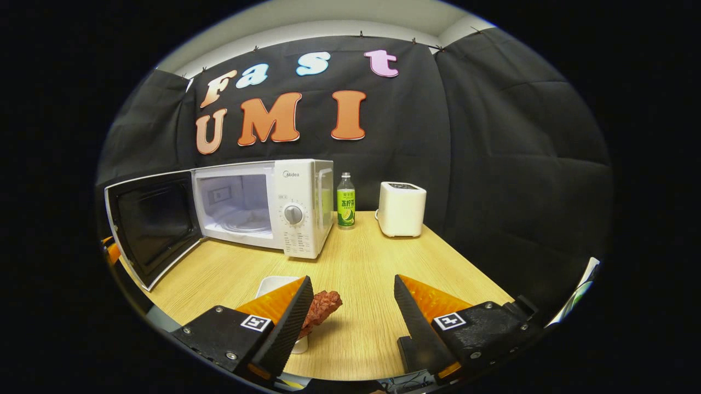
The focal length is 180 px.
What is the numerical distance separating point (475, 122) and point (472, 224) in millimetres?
546

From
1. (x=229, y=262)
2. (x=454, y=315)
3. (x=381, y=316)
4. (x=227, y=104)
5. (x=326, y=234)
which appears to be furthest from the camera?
(x=227, y=104)

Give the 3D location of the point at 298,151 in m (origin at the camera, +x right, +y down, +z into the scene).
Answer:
(-0.240, -0.258, 0.734)

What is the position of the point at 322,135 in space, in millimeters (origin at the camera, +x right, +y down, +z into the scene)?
(-126, -333, 722)

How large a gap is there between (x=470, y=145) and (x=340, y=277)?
809 millimetres

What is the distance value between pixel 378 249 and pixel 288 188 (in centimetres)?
28.2

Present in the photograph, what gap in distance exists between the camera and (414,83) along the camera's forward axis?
0.659 metres

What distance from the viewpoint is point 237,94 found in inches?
24.32

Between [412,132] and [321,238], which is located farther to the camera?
[412,132]

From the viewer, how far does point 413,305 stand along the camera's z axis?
90mm

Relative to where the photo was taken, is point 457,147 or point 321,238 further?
point 457,147

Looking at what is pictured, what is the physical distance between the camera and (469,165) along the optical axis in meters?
0.655

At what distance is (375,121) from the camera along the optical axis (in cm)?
71.3

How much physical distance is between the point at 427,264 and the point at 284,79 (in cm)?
106.2

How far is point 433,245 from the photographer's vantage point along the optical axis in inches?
17.24

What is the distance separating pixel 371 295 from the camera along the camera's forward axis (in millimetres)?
260

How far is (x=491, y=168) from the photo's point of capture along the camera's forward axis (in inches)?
22.10

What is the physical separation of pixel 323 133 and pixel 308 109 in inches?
6.27

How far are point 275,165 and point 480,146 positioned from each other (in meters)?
0.810

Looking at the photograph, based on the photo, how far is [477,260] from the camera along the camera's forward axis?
2.038 feet

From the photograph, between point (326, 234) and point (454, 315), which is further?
point (326, 234)

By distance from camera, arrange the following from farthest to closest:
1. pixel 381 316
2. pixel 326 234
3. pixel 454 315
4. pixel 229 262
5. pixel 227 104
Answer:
1. pixel 227 104
2. pixel 326 234
3. pixel 229 262
4. pixel 381 316
5. pixel 454 315

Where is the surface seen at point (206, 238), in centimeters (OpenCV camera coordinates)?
(-46.4, 13.4, 39.9)
